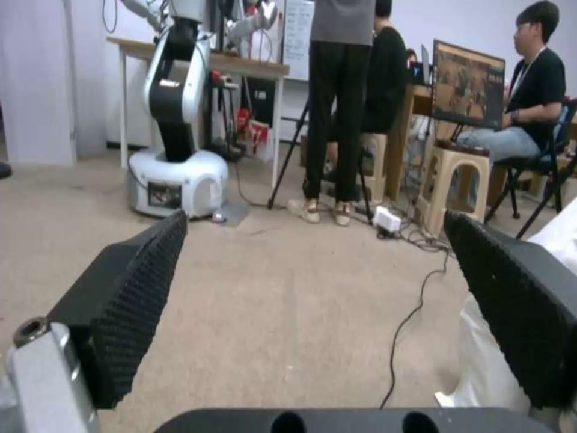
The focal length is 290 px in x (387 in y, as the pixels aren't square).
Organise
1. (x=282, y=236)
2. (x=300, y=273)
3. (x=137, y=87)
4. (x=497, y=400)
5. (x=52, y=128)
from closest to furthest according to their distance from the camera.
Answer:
(x=497, y=400) → (x=300, y=273) → (x=282, y=236) → (x=52, y=128) → (x=137, y=87)

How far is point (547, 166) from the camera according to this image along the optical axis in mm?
2012

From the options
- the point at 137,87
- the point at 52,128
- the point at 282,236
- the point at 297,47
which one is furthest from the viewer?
the point at 297,47

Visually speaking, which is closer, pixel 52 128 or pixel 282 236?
pixel 282 236

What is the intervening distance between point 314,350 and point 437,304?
62.6 centimetres

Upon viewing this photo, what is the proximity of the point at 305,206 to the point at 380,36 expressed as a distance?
1.089 metres

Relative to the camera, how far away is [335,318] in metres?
1.054

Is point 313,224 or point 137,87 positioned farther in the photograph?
point 137,87

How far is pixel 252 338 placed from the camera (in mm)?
911

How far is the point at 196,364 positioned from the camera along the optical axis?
2.614 feet

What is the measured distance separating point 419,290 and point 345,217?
0.654 m

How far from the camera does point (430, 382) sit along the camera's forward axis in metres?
0.847

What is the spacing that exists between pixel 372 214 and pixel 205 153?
1.097 metres

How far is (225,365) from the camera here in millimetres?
811

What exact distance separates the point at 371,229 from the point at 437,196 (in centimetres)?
42.4

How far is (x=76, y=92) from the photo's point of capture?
207.5 centimetres

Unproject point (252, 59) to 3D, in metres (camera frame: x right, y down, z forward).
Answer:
(-0.269, -0.815, 2.066)

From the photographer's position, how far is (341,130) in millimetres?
1779

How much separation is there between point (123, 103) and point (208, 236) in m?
1.154

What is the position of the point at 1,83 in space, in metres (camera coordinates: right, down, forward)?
(-1.772, -0.589, 1.775)

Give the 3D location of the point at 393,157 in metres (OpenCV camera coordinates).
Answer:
(0.859, -0.348, 2.437)

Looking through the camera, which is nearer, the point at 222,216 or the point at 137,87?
the point at 222,216

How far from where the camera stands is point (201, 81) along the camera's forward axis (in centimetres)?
152.5
